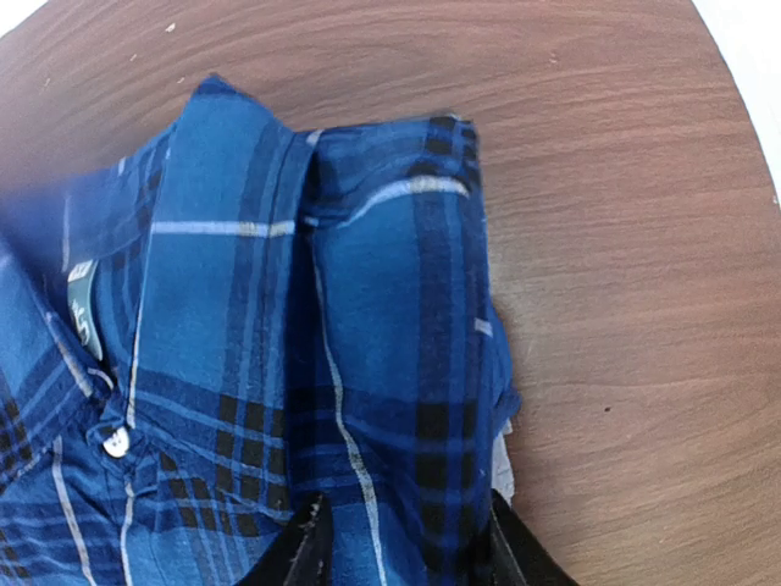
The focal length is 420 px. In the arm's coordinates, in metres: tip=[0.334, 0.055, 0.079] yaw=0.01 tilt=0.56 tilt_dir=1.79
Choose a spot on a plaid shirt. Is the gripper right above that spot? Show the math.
Plaid shirt: at (302, 336)
Spot straight below the gripper: (403, 512)
Offset right in the image ≈ -0.025 m
Offset up in the image ≈ 0.044 m
Image right, in the arm's axes = (cos(yaw), sin(yaw)) = (cos(0.01), sin(0.01)) = (1.000, 0.010)
Image up, in the arm's axes = (-sin(yaw), cos(yaw)) = (-0.010, 1.000)
Move = offset right × image right + offset up × image up = -0.025 × (1.000, 0.010) + 0.044 × (-0.010, 1.000) = (-0.025, 0.044) m
Target = tip + move = (0.334, 0.055) + (-0.025, 0.044) = (0.309, 0.099) m
Distance to move = √((-0.025)² + 0.044²) = 0.051 m
Lined up (within 0.02 m)? 0.051 ≥ 0.02, so no
